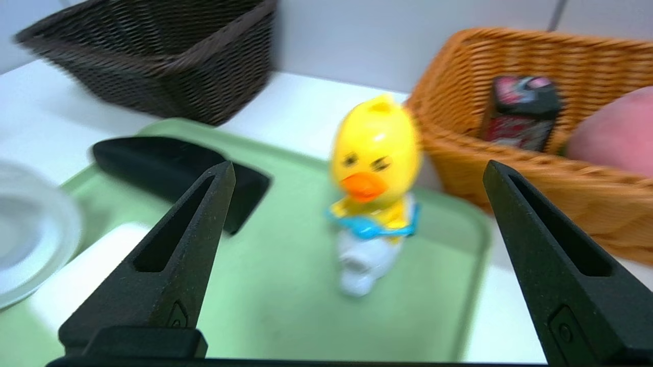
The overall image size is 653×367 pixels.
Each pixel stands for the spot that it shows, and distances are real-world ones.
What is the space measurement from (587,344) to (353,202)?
0.136 meters

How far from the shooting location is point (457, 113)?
1.077ft

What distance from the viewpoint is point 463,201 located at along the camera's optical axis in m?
0.262

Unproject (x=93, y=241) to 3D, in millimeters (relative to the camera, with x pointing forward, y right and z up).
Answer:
(282, -202, -46)

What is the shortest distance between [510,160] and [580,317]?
0.130 meters

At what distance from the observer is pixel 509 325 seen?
20.6cm

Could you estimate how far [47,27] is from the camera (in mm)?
432

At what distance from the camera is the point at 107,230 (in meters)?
0.290

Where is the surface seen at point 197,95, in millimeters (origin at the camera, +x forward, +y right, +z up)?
(345, -137, 97)

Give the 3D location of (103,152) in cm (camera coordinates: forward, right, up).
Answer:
(31.6, -21.6, 3.4)

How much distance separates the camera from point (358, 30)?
0.386 meters

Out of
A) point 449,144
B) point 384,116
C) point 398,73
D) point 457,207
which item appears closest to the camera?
point 384,116

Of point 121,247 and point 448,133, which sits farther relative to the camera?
point 121,247

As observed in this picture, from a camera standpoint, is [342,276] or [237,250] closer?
[342,276]

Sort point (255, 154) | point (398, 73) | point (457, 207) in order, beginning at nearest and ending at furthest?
point (457, 207), point (255, 154), point (398, 73)

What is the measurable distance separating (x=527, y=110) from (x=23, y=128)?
590 millimetres

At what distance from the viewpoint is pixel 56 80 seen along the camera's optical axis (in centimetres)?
56.5

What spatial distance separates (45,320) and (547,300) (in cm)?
26.5

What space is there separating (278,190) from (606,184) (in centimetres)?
23.4

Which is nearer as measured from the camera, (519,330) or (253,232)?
(519,330)

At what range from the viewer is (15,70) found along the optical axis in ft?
2.030

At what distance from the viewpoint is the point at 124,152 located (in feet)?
1.020

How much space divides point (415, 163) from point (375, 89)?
0.874 ft
